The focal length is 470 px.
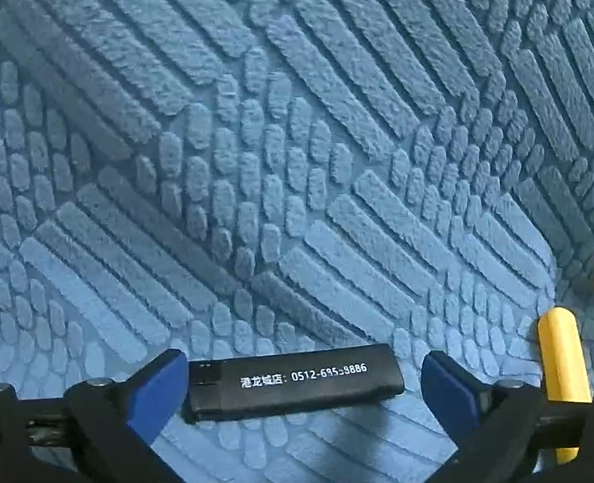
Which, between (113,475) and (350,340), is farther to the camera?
(350,340)

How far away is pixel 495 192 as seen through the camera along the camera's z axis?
192 mm

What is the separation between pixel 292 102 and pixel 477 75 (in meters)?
0.068

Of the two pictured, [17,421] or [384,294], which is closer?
[17,421]

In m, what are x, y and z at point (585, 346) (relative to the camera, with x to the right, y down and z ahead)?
(0.160, 0.057, 0.224)

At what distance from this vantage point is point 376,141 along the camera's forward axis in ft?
0.561

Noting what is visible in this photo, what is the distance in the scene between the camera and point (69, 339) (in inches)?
6.79

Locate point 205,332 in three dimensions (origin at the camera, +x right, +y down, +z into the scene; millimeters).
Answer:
(-38, 37, 191)

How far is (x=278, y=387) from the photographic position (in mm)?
167

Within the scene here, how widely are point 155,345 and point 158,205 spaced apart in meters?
0.057

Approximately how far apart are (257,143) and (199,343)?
0.276 feet

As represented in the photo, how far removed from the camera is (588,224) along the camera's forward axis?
0.701ft

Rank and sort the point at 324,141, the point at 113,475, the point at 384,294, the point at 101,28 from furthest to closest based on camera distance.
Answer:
the point at 384,294 > the point at 324,141 > the point at 101,28 > the point at 113,475

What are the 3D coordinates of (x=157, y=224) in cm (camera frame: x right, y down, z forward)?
(-5.3, -0.7, 17.6)

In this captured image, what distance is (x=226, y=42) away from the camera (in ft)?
0.463

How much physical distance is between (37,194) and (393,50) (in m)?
0.140

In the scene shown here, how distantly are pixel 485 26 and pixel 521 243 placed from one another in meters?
0.111

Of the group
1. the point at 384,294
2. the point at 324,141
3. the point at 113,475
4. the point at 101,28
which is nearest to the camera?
the point at 113,475

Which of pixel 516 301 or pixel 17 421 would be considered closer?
pixel 17 421

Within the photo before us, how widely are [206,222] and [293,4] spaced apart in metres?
0.085

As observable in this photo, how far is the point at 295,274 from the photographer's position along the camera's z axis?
194mm

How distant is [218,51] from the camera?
0.143 meters

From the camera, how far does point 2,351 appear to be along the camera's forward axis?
166mm
